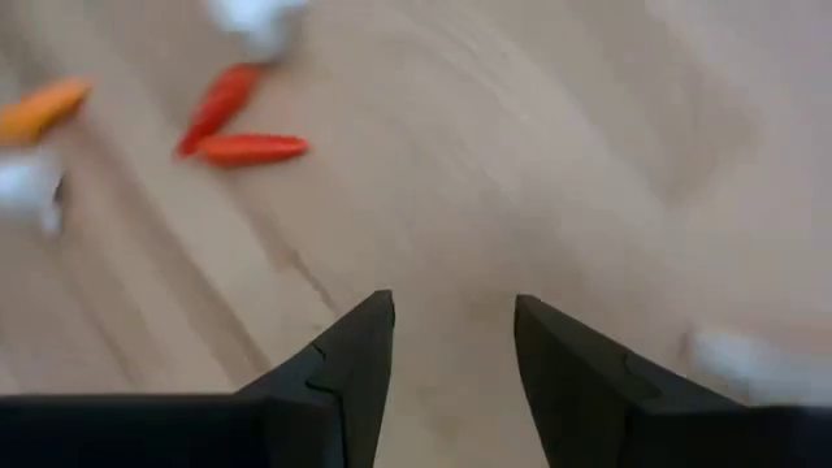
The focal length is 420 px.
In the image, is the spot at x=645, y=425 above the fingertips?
No
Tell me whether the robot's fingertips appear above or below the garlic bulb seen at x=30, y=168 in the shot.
Below
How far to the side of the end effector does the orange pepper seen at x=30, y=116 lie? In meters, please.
0.222 m to the left
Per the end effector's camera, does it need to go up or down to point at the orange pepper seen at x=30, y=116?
Up
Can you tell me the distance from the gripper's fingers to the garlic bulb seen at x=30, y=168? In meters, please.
About 0.261 m
